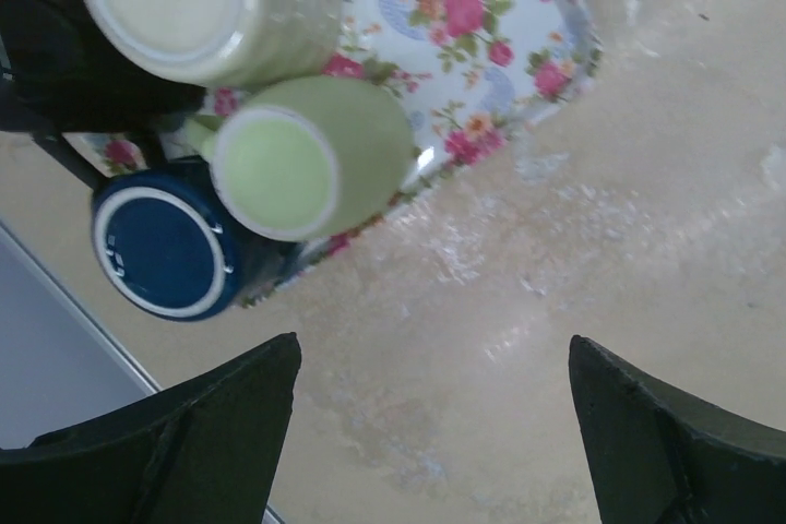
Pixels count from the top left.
Suppose two grippers wait at opposite side edges of the image. Which one, left or right, has the longer reach to the cream mug at pixel x=248, y=44?
1) right
2) left
1
Suppose a tracker confused the two and placed the dark blue mug at pixel x=187, y=262 at the green mug at pixel x=308, y=155's location. In the image, is its error toward the left or right?
1) right
2) left
1
Would cropping away the left half of this picture keep the cream mug at pixel x=248, y=44 in view?
1) yes
2) no
2
